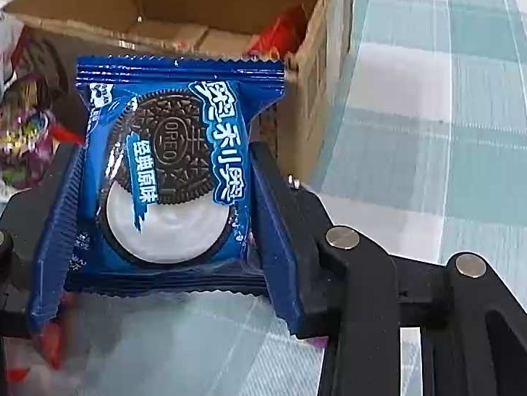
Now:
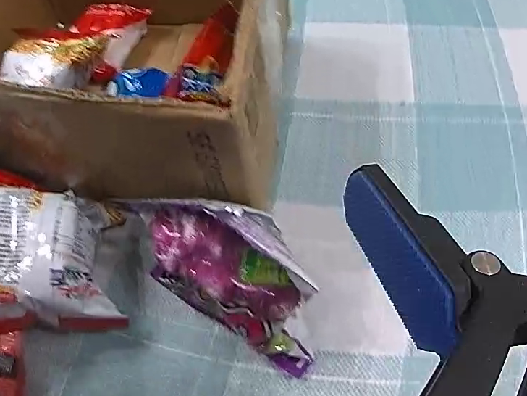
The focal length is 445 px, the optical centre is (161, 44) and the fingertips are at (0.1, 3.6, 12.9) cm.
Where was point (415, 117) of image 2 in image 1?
[450, 135]
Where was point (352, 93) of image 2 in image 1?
[396, 107]
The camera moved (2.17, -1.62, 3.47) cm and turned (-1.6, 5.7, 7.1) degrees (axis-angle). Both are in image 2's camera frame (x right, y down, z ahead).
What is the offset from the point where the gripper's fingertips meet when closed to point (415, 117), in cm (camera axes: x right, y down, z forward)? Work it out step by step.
Match in image 1: (450, 135)
Lens distortion: large, but it mostly cancels out here
With the camera's turn undone = (450, 135) rotated by (1.6, -5.7, -7.1) degrees = (397, 86)
Shift in y = 86 - 117 = -31 px
Pixels from centre = 86 - 44 = 42 px
Depth = (focal length · move down - pixels from centre · move ahead) / shift = (445 · (-1.62) - 42 · 3.47) / (-31) = (-720.9 - 145.74) / (-31) = -866.64 / (-31) = 28.0 cm
Right of the camera ≈ 18.3 cm
Down from the camera ≈ 5.3 cm
From the fingertips = (right, down, depth) - fingertips = (18.3, 5.3, 28.0) - (0.1, 3.6, 12.9) = (18.2, 1.7, 15.1) cm
If I closed now, would that point be between the fingertips? no
